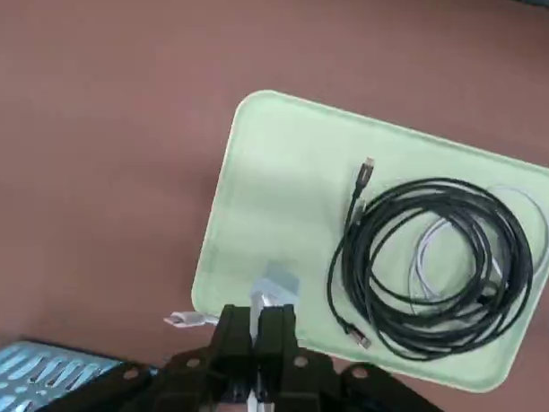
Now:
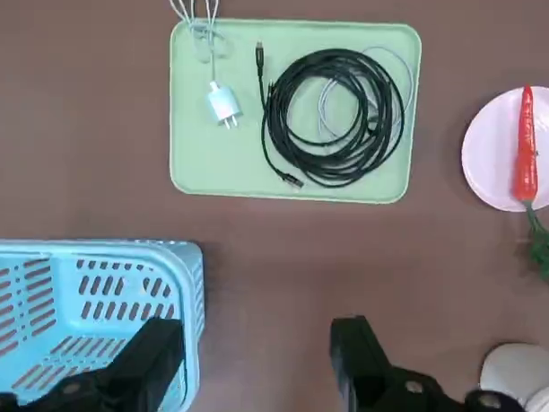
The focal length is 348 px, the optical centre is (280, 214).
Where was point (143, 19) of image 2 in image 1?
[205, 74]
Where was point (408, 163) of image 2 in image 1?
[514, 347]
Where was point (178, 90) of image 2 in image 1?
[229, 181]
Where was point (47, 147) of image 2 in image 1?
[25, 212]
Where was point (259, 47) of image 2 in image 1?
[368, 164]
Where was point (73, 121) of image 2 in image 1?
[70, 186]
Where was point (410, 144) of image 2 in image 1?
[524, 323]
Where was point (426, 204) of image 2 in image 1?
[524, 401]
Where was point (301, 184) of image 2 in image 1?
[368, 344]
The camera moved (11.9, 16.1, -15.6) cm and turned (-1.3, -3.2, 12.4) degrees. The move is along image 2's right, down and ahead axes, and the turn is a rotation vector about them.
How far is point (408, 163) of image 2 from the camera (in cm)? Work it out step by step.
Match in image 1: (514, 347)
Lens distortion: small
Corrected for the turn = (514, 347) rotated by (1.3, 3.2, -12.4) degrees = (565, 286)
Disparity in x = 565 - 408 = 157 px
Pixels from centre = 565 - 280 = 285 px
Depth = (focal length × move right - pixels from centre × move ahead) / disparity = (348 × 11.9 - 285 × (-15.6)) / 157 = (4141.2 - (-4446)) / 157 = 8587.2 / 157 = 54.7 cm
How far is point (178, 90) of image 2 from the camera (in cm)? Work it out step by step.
Match in image 1: (229, 181)
Lens distortion: small
Corrected for the turn = (229, 181) rotated by (1.3, 3.2, -12.4) degrees = (242, 183)
Disparity in y = 183 - 90 = 93 px
Pixels from centre = 183 - 214 = -31 px
Depth = (focal length × move down - pixels from centre × move ahead) / disparity = (348 × 16.1 - (-31) × (-15.6)) / 93 = (5602.8 - 483.6) / 93 = 5119.2 / 93 = 55.0 cm
